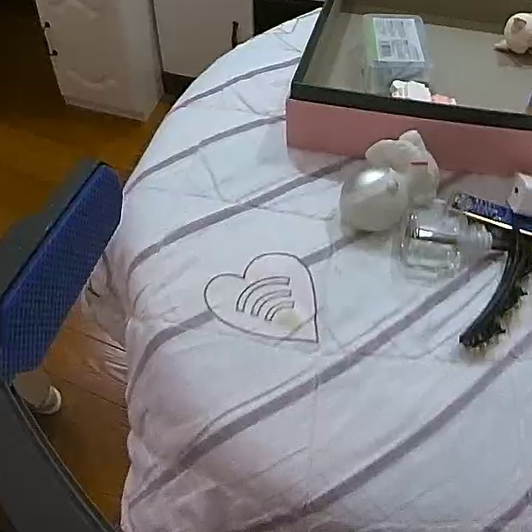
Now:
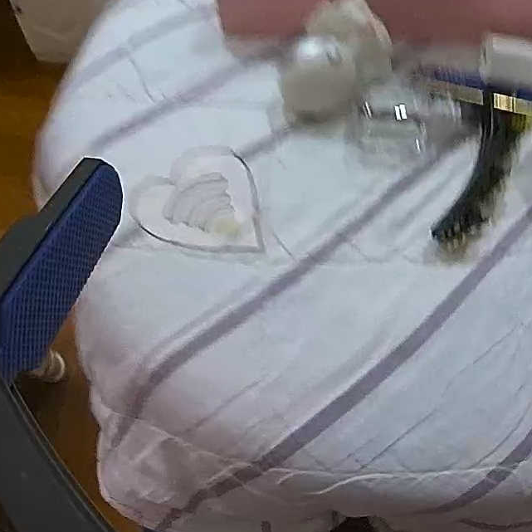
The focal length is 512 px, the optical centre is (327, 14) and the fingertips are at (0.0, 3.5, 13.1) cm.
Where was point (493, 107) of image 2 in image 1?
[519, 236]
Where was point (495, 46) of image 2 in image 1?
[526, 184]
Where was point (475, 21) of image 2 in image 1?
[510, 156]
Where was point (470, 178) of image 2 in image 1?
[494, 296]
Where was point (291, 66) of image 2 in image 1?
[353, 191]
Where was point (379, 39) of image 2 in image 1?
[429, 171]
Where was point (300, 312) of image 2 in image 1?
[347, 394]
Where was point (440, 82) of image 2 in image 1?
[476, 214]
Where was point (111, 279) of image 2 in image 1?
[182, 354]
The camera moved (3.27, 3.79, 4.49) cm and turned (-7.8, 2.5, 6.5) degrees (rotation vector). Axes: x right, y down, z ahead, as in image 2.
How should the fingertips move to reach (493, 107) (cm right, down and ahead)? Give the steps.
In image 1: (519, 236)
Lens distortion: too large to triangulate
Depth ≈ 27.2 cm
Right of the camera ≈ 9.2 cm
Down from the camera ≈ 5.2 cm
Offset = (right, down, depth) − fingertips = (9.2, 5.2, 27.2) − (0.0, 3.5, 13.1) = (9.2, 1.7, 14.1) cm
Between the fingers? no
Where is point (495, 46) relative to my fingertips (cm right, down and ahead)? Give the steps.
In image 1: (526, 184)
Lens distortion: too large to triangulate
Depth ≈ 28.3 cm
Right of the camera ≈ 9.6 cm
Down from the camera ≈ 1.8 cm
Offset = (right, down, depth) − fingertips = (9.6, 1.8, 28.3) − (0.0, 3.5, 13.1) = (9.6, -1.7, 15.2) cm
Between the fingers? no
